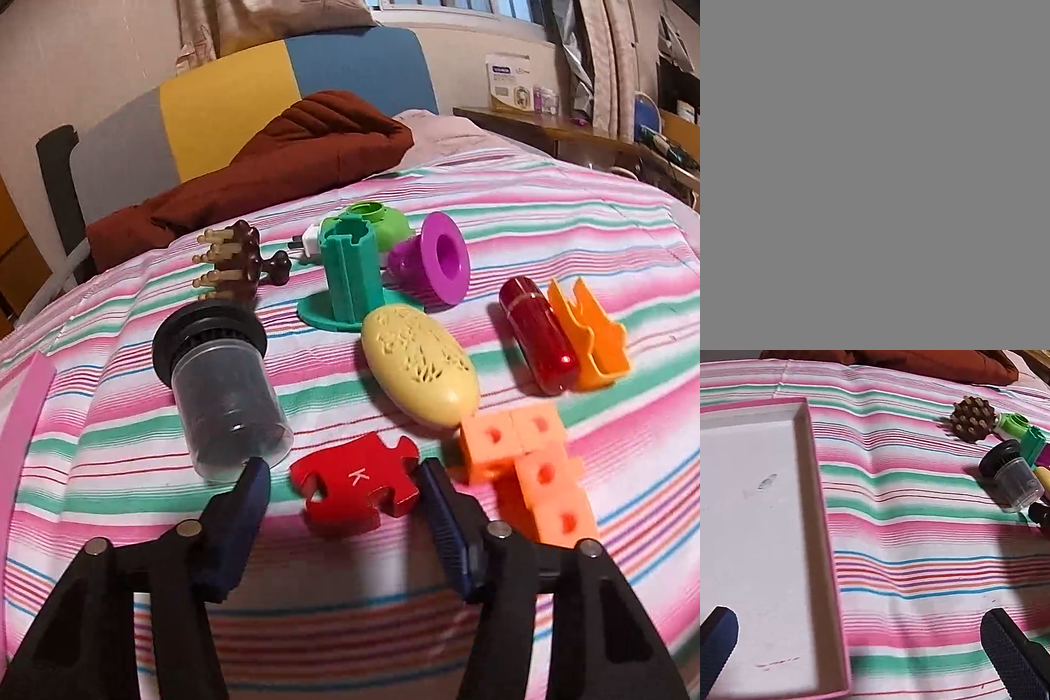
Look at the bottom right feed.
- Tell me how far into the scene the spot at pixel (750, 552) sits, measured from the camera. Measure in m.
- 0.205 meters
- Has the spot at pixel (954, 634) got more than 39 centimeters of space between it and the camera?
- nope
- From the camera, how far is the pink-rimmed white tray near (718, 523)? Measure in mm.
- 215 millimeters
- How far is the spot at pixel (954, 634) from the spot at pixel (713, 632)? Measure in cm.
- 16.4 centimeters
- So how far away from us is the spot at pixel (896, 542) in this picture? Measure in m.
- 0.243 meters
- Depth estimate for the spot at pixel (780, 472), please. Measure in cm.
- 26.2 centimeters
